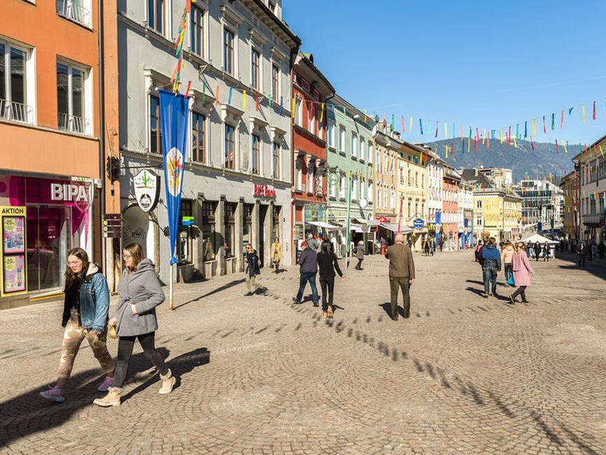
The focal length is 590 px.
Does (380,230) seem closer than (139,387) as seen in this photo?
No

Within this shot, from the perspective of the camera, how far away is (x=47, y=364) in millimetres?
8366

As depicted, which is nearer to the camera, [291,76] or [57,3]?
[57,3]

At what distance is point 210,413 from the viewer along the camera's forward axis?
6085 millimetres

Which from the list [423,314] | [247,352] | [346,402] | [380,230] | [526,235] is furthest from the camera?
[380,230]

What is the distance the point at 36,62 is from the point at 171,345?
9.37 meters

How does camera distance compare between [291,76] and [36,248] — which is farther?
[291,76]

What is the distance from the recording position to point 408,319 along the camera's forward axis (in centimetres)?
1270

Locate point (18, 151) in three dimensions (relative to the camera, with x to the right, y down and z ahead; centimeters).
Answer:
(-693, -185, 1450)

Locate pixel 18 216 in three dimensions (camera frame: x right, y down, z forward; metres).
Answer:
(-6.96, -0.27, 14.53)

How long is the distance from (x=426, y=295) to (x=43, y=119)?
1186 cm

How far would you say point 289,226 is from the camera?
3347 cm

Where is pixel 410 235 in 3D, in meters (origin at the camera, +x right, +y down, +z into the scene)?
(12.25, 0.94, 66.42)

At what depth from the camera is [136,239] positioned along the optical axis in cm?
1972

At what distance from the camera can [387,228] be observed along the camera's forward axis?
2150 inches

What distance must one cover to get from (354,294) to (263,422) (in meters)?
12.5

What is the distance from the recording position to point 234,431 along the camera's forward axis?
5.49 metres

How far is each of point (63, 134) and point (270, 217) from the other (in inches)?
612

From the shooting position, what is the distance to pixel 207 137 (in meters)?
23.5

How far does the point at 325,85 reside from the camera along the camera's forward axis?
39441 mm

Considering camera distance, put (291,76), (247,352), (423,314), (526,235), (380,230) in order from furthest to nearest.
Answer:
(380,230)
(526,235)
(291,76)
(423,314)
(247,352)

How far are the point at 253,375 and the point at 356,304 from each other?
8.17 meters

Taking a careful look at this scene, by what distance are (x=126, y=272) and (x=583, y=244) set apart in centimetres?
4574
